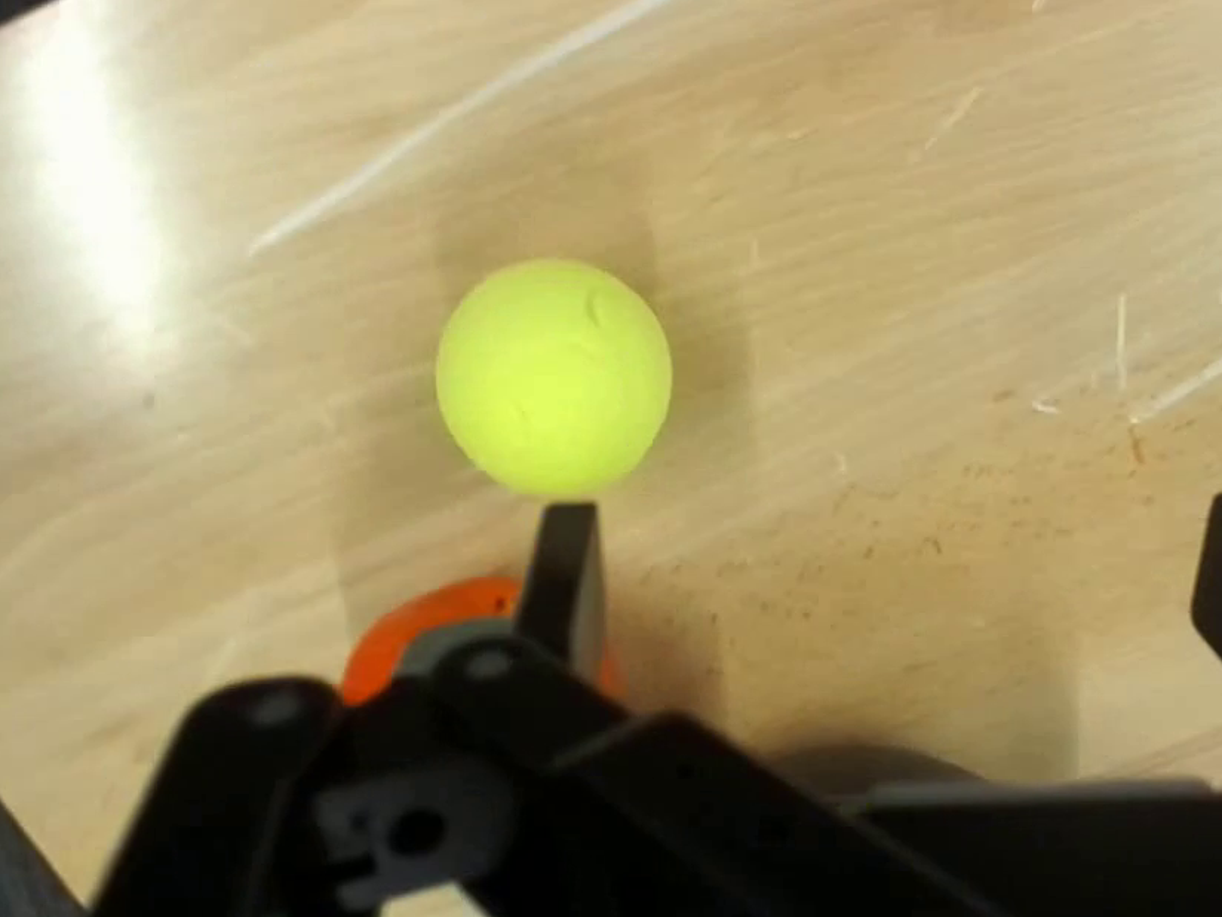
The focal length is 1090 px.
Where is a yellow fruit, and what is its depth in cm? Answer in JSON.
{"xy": [555, 376], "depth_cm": 25.5}
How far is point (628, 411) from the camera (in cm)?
26.0
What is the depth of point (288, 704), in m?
0.10
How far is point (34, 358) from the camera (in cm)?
31.5
